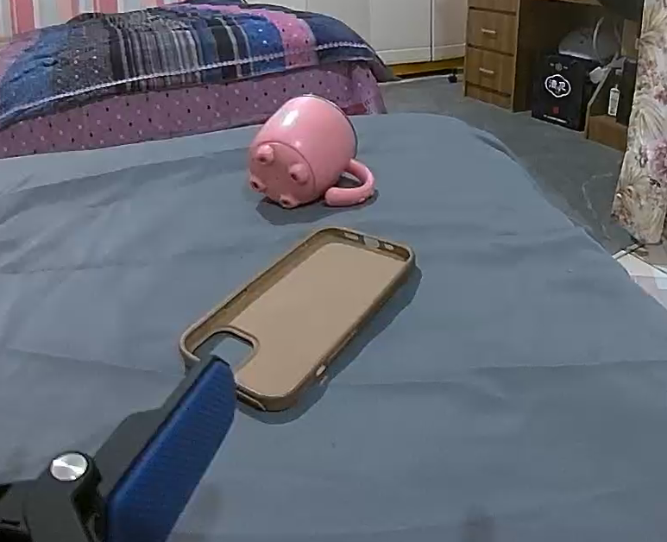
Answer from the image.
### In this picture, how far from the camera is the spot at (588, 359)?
9.8 inches

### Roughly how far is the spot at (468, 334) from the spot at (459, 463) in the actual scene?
3.4 inches

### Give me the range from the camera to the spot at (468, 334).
11.0 inches

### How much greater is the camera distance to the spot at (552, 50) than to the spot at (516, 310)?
74.0 inches

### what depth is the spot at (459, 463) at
8.3 inches

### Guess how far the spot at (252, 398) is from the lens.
9.7 inches

